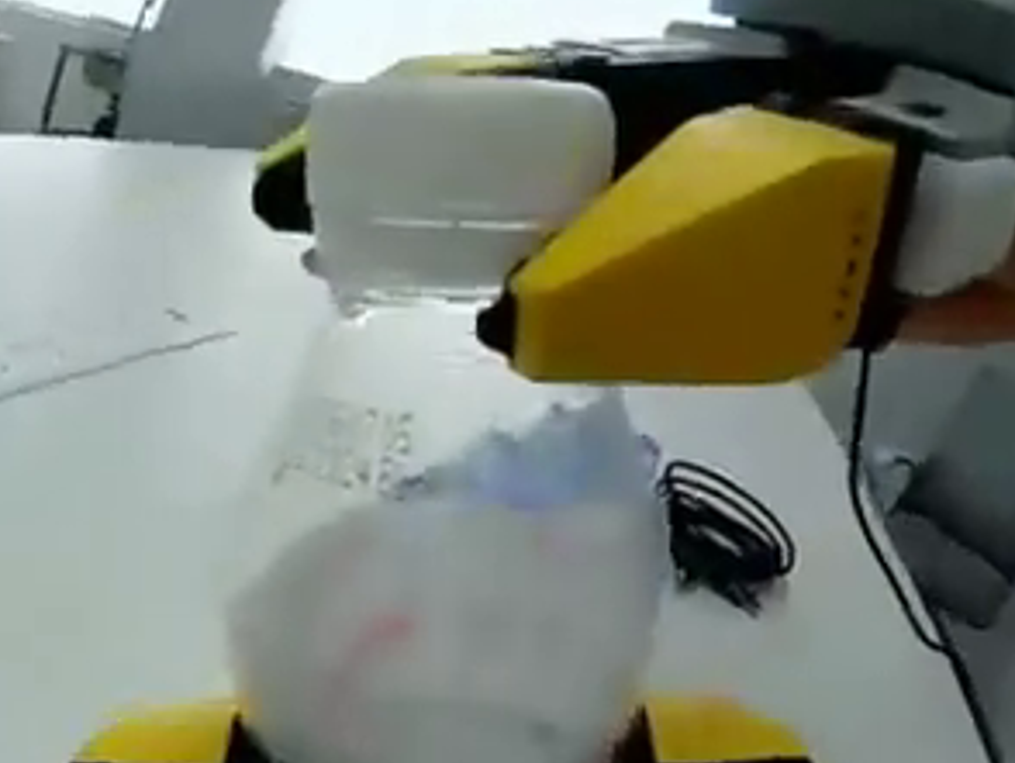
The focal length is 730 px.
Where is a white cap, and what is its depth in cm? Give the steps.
Position in the image: (440, 177)
Endpoints: (460, 77), (460, 288)
Apparent size = 288 - 77 = 211 px
Physical size ≈ 2.2 cm
Depth = focal length · physical size / apparent size = 730 · 2.2 / 211 = 7.6 cm
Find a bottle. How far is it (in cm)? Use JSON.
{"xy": [457, 533], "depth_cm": 7.3}
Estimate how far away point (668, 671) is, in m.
0.304
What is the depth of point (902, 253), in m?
0.081
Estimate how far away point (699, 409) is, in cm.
75.0
